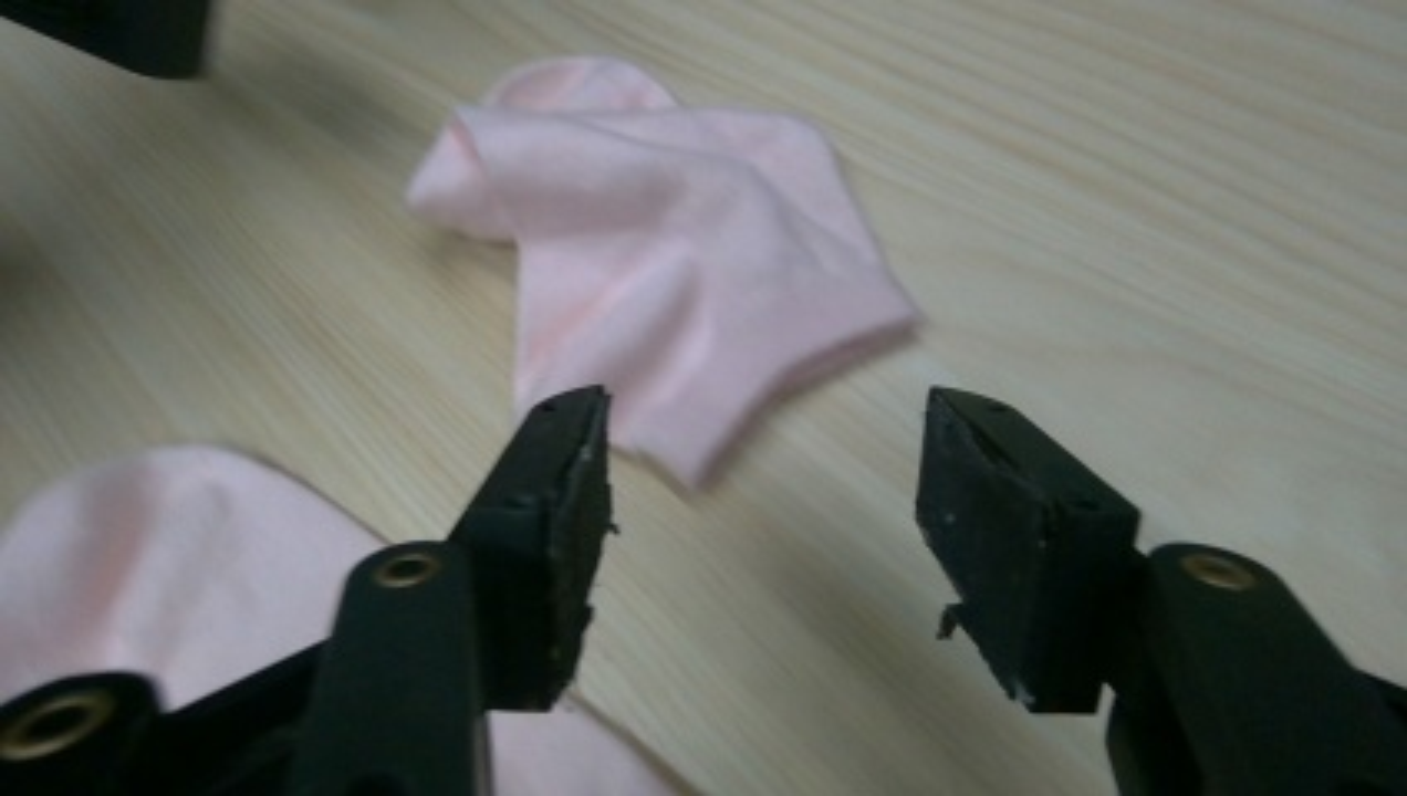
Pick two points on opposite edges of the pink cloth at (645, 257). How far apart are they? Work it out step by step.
Physical size ≈ 8.2 cm
Edges: (519, 326), (831, 157)
Size in the image = √((831 - 519)² + (326 - 157)²) = 355 px
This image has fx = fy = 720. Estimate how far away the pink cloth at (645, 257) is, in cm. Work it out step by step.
Distance = focal length · physical size / size in the image = 720 · 8.2 / 355 = 16.6 cm
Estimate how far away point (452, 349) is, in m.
0.18
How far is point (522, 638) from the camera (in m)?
0.07
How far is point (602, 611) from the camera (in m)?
0.15
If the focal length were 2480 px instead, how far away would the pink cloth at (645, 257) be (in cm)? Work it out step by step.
Distance = focal length · physical size / size in the image = 2480 · 8.2 / 355 = 57.3 cm
